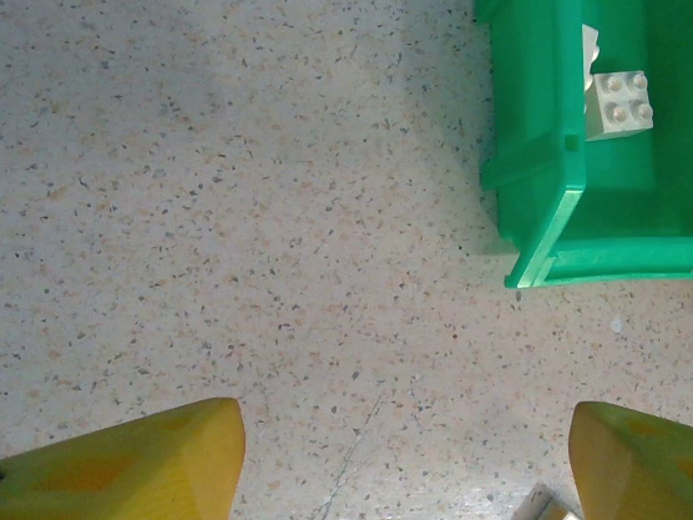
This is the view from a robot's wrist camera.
**Question:** What is the current distance between the fingertips and the green bin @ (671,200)?
**Answer:** 23.8 cm

